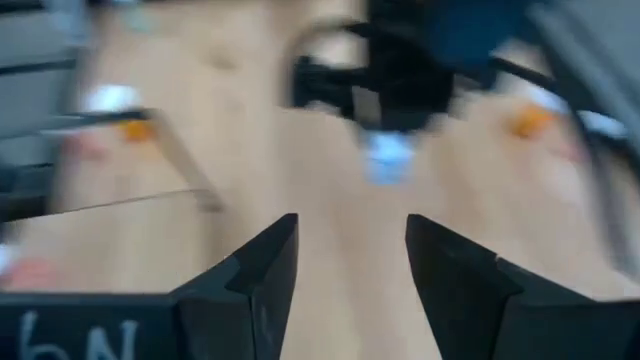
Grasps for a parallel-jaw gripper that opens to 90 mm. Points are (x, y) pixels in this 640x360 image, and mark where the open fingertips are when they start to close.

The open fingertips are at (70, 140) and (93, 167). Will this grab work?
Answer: Yes

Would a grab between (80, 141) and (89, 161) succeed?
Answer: Yes

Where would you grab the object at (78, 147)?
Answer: [[60, 166], [103, 137]]

